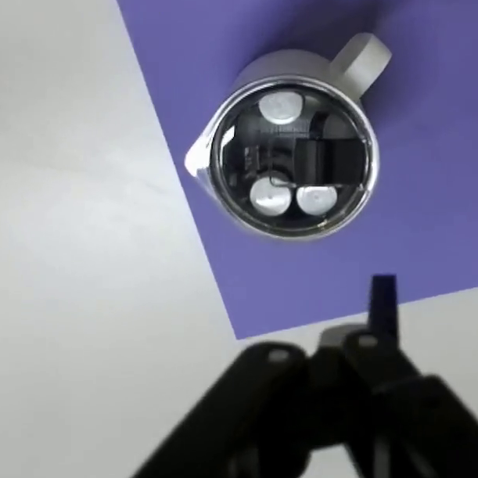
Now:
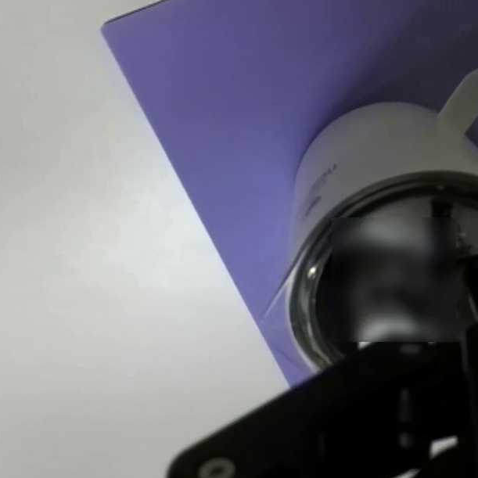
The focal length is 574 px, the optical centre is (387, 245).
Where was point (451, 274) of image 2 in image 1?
[309, 143]
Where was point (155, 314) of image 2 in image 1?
[110, 185]
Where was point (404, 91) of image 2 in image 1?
[311, 45]
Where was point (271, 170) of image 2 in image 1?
[211, 88]
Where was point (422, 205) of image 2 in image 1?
[295, 101]
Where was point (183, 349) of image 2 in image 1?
[128, 217]
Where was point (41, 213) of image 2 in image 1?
[37, 93]
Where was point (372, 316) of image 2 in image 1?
[258, 172]
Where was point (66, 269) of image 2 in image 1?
[48, 139]
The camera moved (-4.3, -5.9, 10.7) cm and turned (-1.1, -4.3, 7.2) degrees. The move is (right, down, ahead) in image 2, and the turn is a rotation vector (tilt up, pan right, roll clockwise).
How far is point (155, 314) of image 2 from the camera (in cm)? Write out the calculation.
In image 1: (110, 185)
Lens distortion: small
With the camera's turn undone = (110, 185) rotated by (1.1, 4.3, -7.2) degrees = (155, 207)
Parallax in y = 207 - 314 = -107 px
Pixels from centre = 207 - 245 = -38 px
Depth = (focal length * move down - pixels from centre * move ahead) / parallax = (574 * (-5.9) - (-38) * 10.7) / (-107) = (-3386.6 - (-406.6)) / (-107) = -2980 / (-107) = 27.9 cm
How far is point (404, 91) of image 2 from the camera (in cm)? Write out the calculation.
In image 1: (311, 45)
Lens distortion: small
With the camera's turn undone = (311, 45) rotated by (1.1, 4.3, -7.2) degrees = (329, 43)
Parallax in x = 329 - 404 = -75 px
Pixels from centre = 329 - 387 = -58 px
Depth = (focal length * move right - pixels from centre * move ahead) / parallax = (574 * (-4.3) - (-58) * 10.7) / (-75) = (-2468.2 - (-620.6)) / (-75) = -1847.6 / (-75) = 24.6 cm
